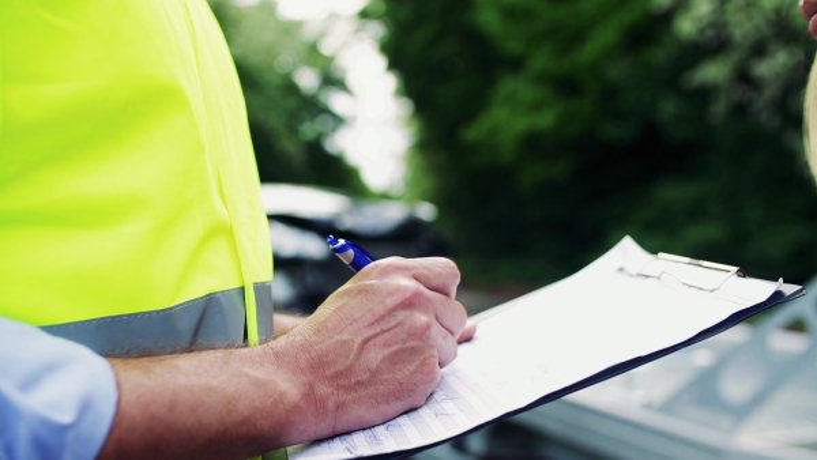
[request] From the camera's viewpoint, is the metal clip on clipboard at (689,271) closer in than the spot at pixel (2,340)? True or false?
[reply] false
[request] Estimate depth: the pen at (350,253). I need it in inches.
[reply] Maybe 35.4 in.
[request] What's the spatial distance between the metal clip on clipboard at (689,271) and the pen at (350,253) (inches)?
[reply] 9.0 in
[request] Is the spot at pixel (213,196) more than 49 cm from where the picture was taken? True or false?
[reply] true
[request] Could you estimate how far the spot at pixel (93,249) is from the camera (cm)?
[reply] 77.4 cm from the camera.
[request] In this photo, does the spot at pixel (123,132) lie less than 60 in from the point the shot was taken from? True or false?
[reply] true
